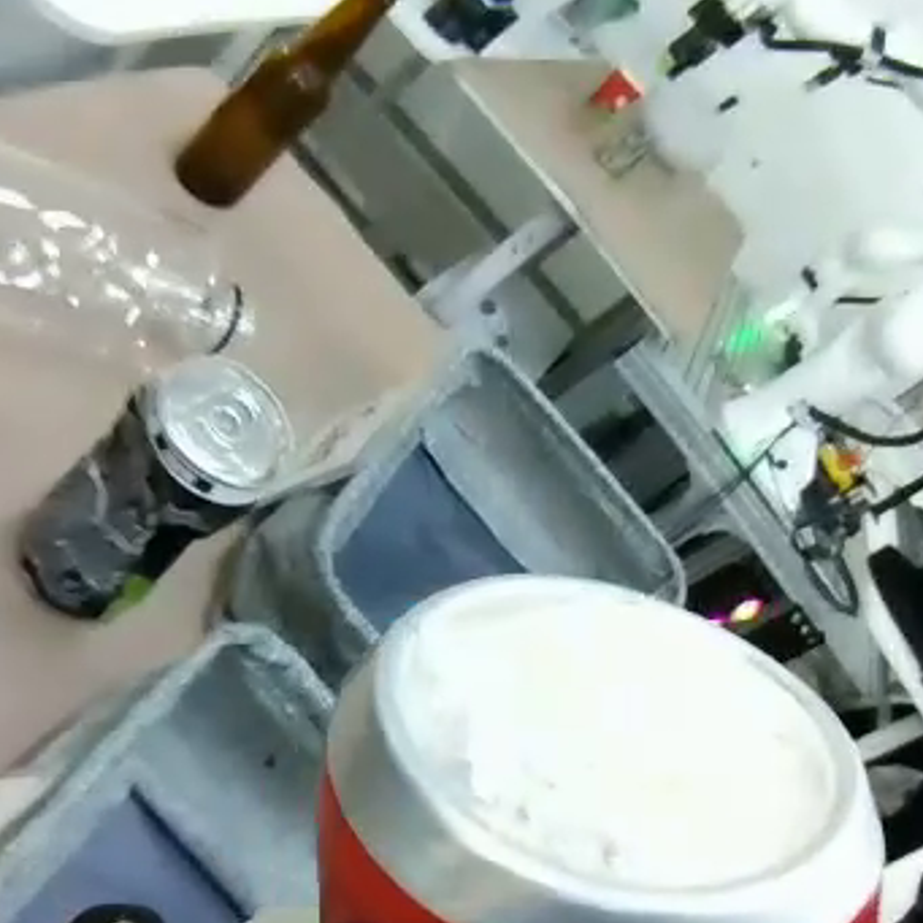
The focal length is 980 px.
[request] Suppose a straight sweep across the picture passes the crushed red can at 602,840 and then the black can at 198,442. Does it end on the left or right side?
[reply] Left.
[request] Were both items moved onto the same ray from the camera without changing their distances, which would be the occluder, the crushed red can at 602,840 or the black can at 198,442?
[reply] The crushed red can.
[request] If the black can at 198,442 and the crushed red can at 602,840 traded places in a tray, with the crushed red can at 602,840 moving to where the black can at 198,442 is, which way in the image would the crushed red can at 602,840 move, left or right?
[reply] Left.
[request] If the lens is focused on the black can at 198,442, should I tell the photographer to turn the focus nearer or farther to sharpen the crushed red can at 602,840?
[reply] Nearer.
